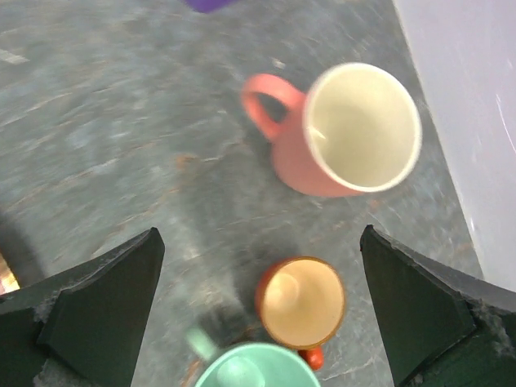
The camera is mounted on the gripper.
Am I, at my fingertips, closer than 10 in to the orange cup located at (299, 294)? Write 1 for yes and 0 for no. -> 1
From where this photo was taken, how far away is the pink cup located at (344, 139) in inches? -> 11.1
Relative to where the hand is now, is the pink cup located at (344, 139) left or right? -> right
